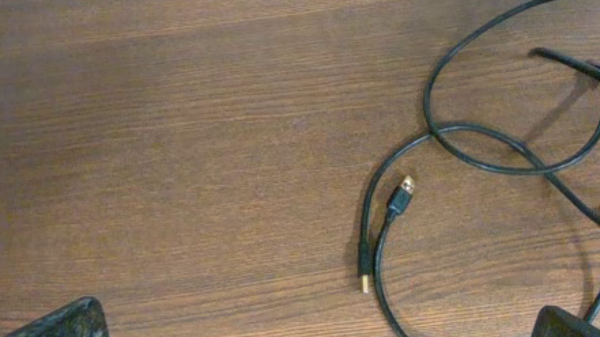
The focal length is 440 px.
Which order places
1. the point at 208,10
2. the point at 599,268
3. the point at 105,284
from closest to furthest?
the point at 599,268, the point at 105,284, the point at 208,10

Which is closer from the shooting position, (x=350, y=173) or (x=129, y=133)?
(x=350, y=173)

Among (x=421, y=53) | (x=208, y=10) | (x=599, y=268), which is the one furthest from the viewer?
(x=208, y=10)

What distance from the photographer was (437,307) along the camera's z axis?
335mm

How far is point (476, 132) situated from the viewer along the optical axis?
1.224 ft

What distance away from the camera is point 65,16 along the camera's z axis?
0.461 metres

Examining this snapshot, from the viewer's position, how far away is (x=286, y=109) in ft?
1.313

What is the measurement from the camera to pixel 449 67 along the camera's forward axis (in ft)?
1.292

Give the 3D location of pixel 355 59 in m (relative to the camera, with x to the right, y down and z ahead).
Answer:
(0.052, -0.101, 0.407)

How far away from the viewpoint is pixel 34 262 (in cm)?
38.5

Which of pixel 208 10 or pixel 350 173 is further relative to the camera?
pixel 208 10

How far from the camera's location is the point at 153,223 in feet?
1.258

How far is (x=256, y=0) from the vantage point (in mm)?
440

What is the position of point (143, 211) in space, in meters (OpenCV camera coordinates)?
(-0.134, 0.037, 0.388)

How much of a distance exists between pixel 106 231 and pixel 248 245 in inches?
4.88

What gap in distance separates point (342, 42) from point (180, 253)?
0.238m

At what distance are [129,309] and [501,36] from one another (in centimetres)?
40.2

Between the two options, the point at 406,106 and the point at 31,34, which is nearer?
the point at 406,106

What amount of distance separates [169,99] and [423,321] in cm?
29.4

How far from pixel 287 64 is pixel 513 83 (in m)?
0.205

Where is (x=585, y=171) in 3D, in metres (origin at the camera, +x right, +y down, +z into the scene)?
(0.238, 0.003, 0.352)

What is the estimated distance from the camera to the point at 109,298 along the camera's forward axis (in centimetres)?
36.9

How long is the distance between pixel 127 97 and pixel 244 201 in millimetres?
155
